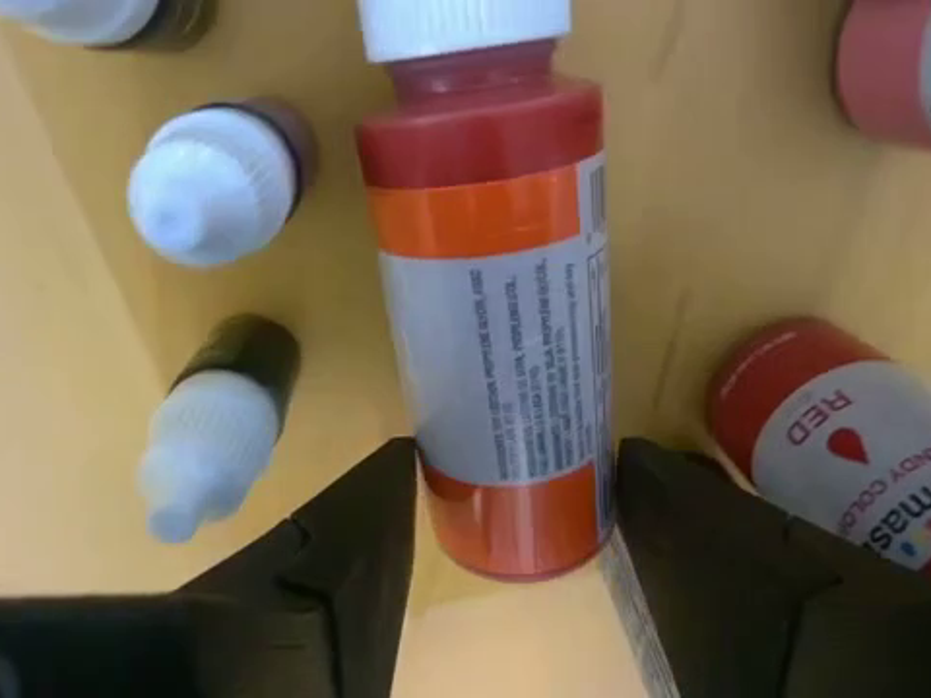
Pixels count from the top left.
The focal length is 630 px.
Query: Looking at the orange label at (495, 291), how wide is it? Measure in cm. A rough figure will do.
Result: About 3 cm, judging by the image.
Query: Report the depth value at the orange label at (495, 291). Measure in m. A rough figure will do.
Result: Close to 0.08 m.
